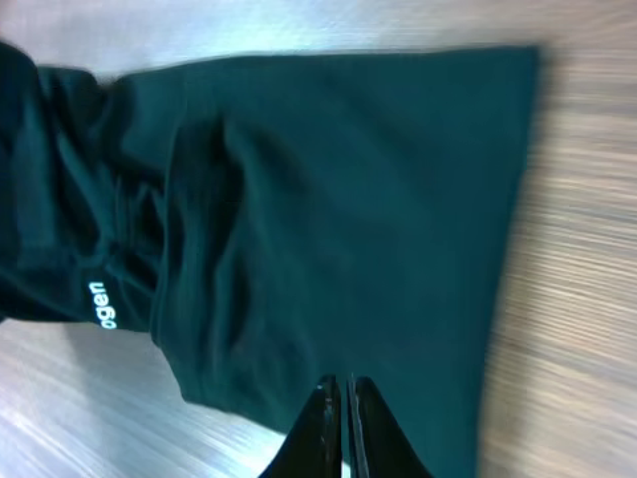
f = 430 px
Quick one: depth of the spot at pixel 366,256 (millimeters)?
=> 209
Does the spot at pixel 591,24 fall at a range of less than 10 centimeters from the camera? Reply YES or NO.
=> NO.
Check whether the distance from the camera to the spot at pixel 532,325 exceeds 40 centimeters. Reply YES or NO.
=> NO.
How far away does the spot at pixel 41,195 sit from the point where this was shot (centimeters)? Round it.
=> 28
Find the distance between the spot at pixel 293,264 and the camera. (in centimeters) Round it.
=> 23
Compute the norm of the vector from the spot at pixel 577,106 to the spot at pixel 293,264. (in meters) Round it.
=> 0.15
